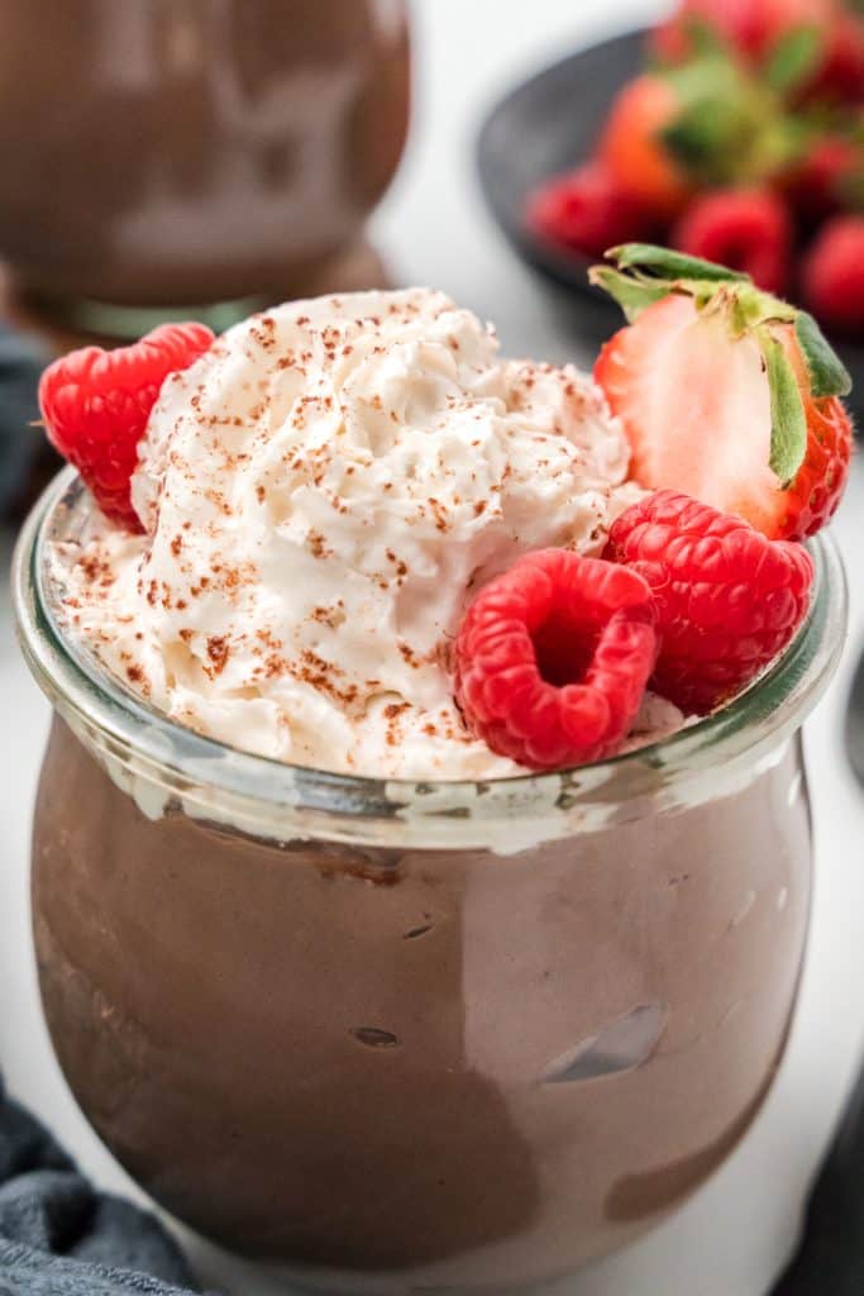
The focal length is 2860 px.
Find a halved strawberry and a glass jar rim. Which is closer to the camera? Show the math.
Halved strawberry: pixel (724, 391), depth ≈ 27.3 cm
Glass jar rim: pixel (407, 799), depth ≈ 24.2 cm
Compare the depths: 24.2 < 27.3
Answer: glass jar rim
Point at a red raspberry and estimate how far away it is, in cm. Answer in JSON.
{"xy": [711, 594], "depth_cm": 25.2}
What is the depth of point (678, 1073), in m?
0.27
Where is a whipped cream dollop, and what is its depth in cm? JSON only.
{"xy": [338, 528], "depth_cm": 25.6}
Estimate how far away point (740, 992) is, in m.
0.27
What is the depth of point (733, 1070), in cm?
27.4
